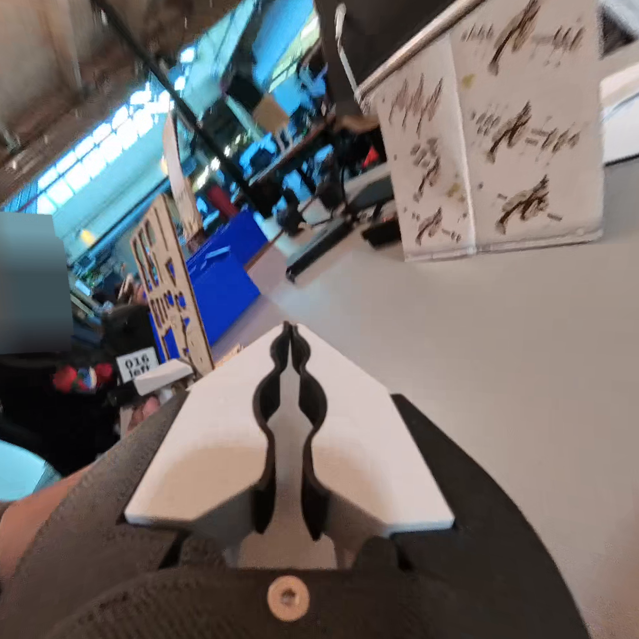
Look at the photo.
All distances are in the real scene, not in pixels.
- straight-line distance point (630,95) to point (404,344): 29.7 cm
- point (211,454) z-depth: 7.2 cm
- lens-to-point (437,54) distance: 30.8 cm
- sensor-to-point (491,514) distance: 6.4 cm
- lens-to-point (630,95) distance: 35.5 cm
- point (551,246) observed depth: 27.9 cm
